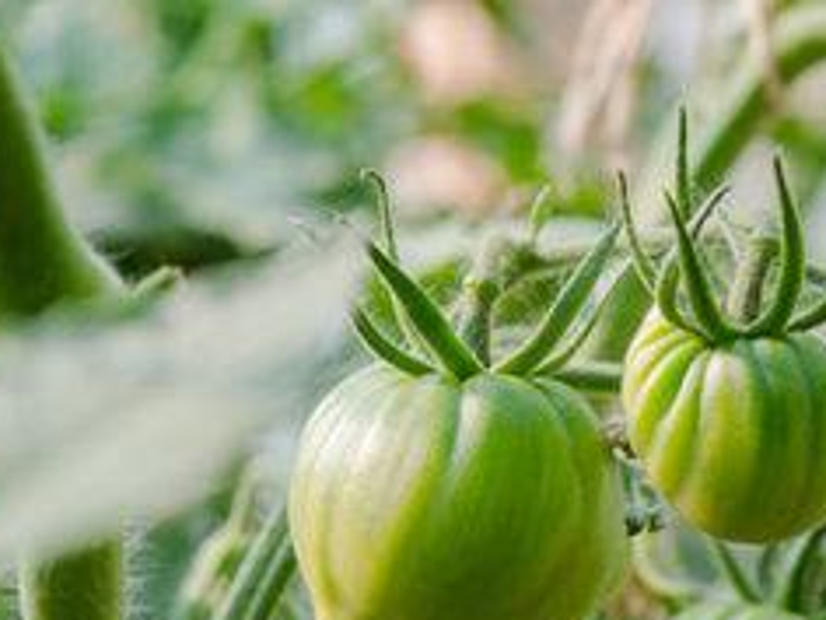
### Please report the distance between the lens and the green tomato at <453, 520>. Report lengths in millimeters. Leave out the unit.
382

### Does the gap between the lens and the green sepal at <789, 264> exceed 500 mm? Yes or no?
No

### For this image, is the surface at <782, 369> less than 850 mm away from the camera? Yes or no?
Yes

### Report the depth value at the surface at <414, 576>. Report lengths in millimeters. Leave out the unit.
384

